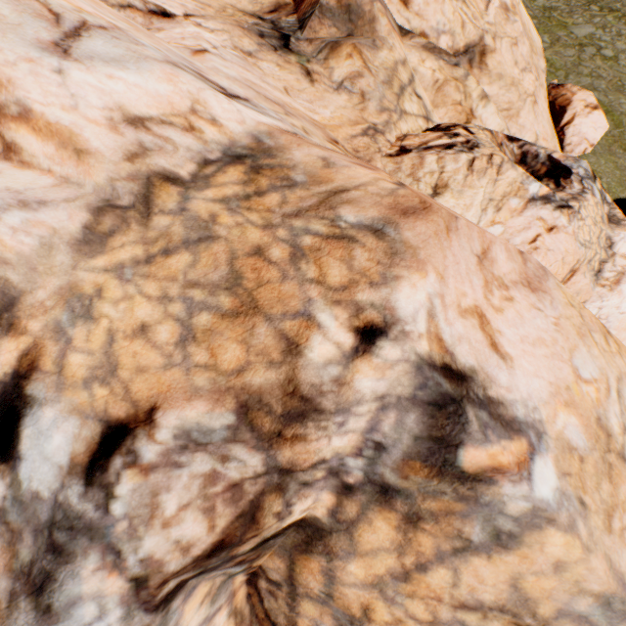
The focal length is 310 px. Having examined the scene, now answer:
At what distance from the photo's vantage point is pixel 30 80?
2.76m

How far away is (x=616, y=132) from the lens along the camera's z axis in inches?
522

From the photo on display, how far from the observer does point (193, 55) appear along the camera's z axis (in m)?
5.58

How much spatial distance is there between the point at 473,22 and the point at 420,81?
4.58 m

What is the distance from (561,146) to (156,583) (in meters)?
17.5

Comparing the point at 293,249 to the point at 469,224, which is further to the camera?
the point at 469,224

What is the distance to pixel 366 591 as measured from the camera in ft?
9.19

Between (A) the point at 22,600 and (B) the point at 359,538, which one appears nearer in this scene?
(A) the point at 22,600

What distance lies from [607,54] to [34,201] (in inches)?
964

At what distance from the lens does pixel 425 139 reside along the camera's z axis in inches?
274

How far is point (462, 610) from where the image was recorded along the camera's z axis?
2.61m

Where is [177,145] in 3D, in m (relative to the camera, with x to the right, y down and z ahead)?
(-1.40, -1.73, 3.23)

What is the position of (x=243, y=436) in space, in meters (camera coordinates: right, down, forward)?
(-0.52, 0.91, 2.31)

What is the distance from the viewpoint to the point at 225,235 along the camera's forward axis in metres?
2.74

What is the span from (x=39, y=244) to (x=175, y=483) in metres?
2.26

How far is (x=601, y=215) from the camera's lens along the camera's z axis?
23.6ft

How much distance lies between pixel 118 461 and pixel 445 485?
2.41m

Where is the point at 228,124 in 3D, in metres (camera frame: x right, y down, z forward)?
(-0.96, -2.14, 3.56)

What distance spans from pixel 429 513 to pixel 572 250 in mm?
6289

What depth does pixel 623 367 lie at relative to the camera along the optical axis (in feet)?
13.0

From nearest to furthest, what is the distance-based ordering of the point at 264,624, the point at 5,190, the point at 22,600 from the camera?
the point at 22,600, the point at 5,190, the point at 264,624

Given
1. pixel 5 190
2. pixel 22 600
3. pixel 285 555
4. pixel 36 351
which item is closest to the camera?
pixel 22 600
